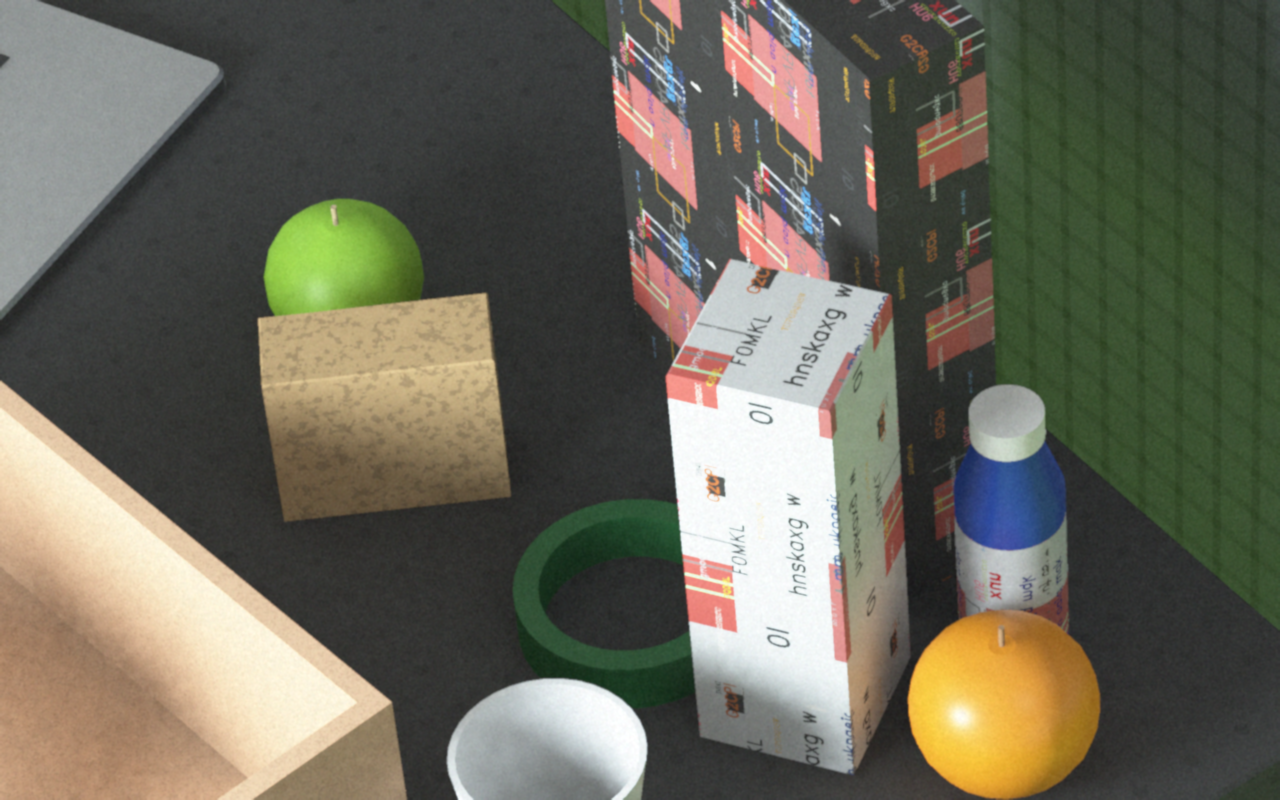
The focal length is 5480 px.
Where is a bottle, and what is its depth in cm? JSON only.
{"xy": [1010, 511], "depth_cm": 218.2}
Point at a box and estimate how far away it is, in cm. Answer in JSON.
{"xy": [822, 192], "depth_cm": 216.7}
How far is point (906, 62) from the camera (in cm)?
209.0
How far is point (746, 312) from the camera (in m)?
2.121
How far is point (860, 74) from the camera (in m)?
2.087
